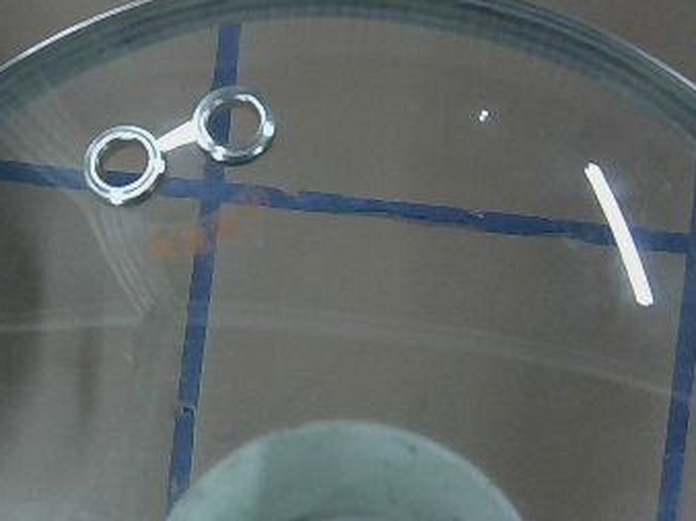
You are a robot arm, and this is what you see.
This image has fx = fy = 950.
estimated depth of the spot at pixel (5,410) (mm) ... 456
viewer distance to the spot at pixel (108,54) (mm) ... 198
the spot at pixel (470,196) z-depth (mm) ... 466
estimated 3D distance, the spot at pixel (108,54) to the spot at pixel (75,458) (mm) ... 308
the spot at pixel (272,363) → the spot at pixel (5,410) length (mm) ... 134
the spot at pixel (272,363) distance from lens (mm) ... 465
